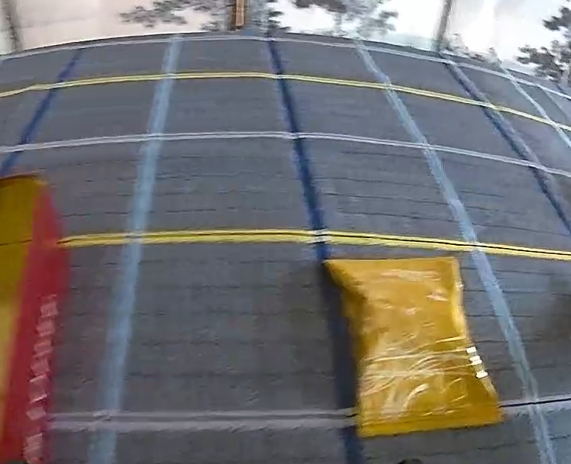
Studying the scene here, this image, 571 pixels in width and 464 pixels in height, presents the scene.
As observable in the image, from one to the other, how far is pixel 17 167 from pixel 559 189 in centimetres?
43.4

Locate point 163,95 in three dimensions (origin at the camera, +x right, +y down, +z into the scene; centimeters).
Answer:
(-9.9, -12.0, 38.5)

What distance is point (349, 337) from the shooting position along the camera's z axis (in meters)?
0.221

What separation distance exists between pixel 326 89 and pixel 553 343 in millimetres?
287

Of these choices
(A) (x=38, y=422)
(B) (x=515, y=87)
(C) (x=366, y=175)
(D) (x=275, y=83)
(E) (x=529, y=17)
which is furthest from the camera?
(E) (x=529, y=17)

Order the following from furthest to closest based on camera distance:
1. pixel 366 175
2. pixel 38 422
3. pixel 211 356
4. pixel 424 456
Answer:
pixel 366 175, pixel 211 356, pixel 424 456, pixel 38 422

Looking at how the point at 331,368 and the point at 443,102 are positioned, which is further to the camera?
the point at 443,102

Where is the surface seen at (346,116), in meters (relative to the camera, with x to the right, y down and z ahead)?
(0.052, -0.097, 0.384)

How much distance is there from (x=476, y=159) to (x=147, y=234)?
0.270 metres

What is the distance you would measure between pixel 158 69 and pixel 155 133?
12.5 centimetres

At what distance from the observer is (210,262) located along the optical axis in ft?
0.808

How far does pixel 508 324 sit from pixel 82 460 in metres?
0.229

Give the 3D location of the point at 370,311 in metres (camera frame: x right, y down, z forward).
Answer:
(0.040, 0.035, 0.212)

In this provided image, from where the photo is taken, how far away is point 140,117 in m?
0.355

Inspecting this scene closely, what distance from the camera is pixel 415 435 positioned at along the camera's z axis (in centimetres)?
18.7

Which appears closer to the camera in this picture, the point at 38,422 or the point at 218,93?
the point at 38,422

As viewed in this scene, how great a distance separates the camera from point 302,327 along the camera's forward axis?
222mm

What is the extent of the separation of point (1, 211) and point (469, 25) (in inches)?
45.75

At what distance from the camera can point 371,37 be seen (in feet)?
3.394

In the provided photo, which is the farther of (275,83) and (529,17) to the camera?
(529,17)

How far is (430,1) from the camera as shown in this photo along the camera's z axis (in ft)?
3.261

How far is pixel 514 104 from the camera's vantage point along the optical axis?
0.483 meters

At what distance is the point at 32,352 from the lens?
15.6 cm
